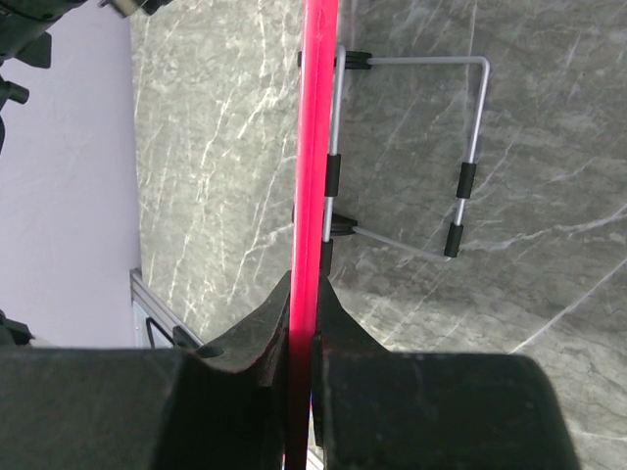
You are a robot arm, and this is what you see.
Of the pair pixel (x=328, y=66) and pixel (x=411, y=105), the one farther out is pixel (x=411, y=105).
Of the pair pixel (x=594, y=51) and pixel (x=517, y=115), the one farther out is pixel (x=517, y=115).
Of the pair pixel (x=549, y=175) and pixel (x=369, y=74), the one farther out is pixel (x=369, y=74).
Pixel (x=7, y=146) has a depth from the camera of 59.0 cm.
The vector from pixel (x=7, y=146) to pixel (x=549, y=175) has a length of 72.8 cm.
